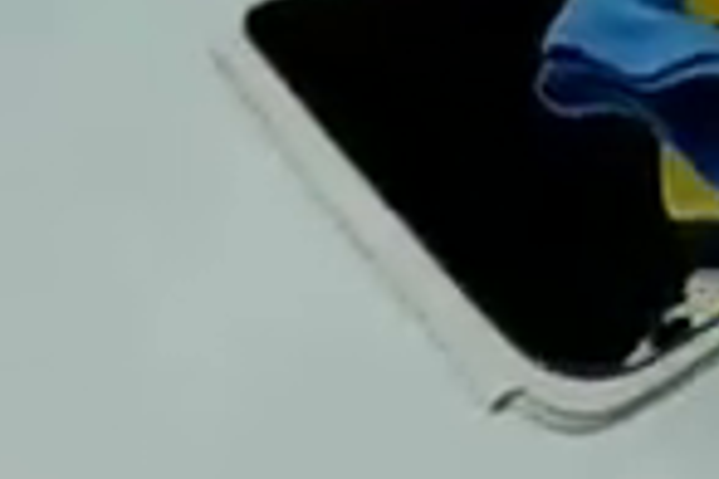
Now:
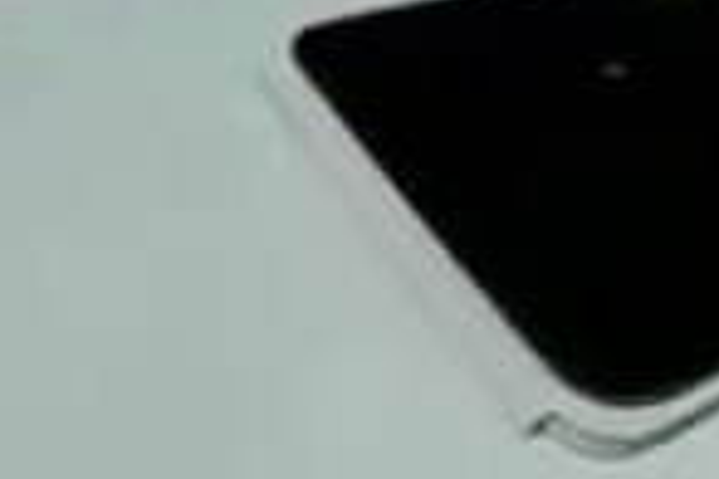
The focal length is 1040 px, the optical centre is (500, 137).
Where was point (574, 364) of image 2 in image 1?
[537, 337]
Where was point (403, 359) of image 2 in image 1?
[365, 337]
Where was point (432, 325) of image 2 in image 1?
[394, 301]
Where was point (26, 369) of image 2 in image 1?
out of view
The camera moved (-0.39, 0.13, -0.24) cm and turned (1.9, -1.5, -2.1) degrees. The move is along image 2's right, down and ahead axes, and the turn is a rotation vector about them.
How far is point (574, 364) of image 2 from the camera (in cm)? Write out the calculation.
In image 1: (537, 337)
Lens distortion: small
With the camera's turn undone = (537, 337) rotated by (-1.9, 1.5, 2.1) degrees = (557, 375)
Parallax in x = 557 - 574 = -17 px
Pixels from centre = 557 - 500 = 57 px
Depth = (focal length × move right - pixels from centre × move ahead) / parallax = (1040 × (-0.39) - 57 × (-0.24)) / (-17) = (-405.6 - (-13.68)) / (-17) = -391.92 / (-17) = 23.1 cm
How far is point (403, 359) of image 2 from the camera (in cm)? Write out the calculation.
In image 1: (365, 337)
Lens distortion: small
With the camera's turn undone = (365, 337) rotated by (-1.9, 1.5, 2.1) degrees = (384, 368)
Parallax in x = 384 - 403 = -19 px
Pixels from centre = 384 - 500 = -116 px
Depth = (focal length × move right - pixels from centre × move ahead) / parallax = (1040 × (-0.39) - (-116) × (-0.24)) / (-19) = (-405.6 - 27.84) / (-19) = -433.44 / (-19) = 22.8 cm
